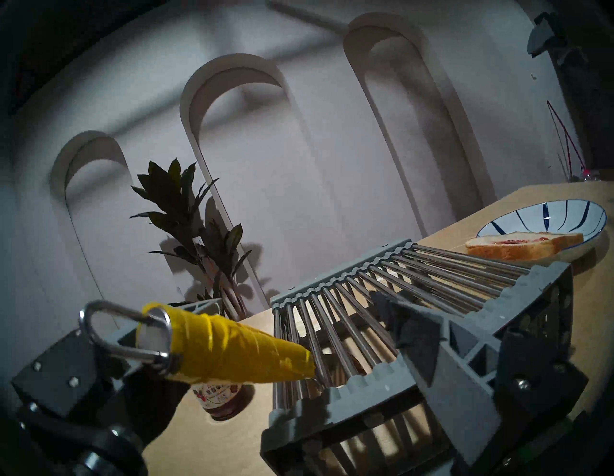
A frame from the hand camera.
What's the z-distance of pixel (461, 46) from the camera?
Its depth is about 1.64m.
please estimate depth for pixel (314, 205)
Estimated at 1.83m.
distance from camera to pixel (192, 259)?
Approximately 1.47m.
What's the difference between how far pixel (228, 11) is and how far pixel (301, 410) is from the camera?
Around 1.37m, I think.
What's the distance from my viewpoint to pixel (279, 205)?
About 1.81m.
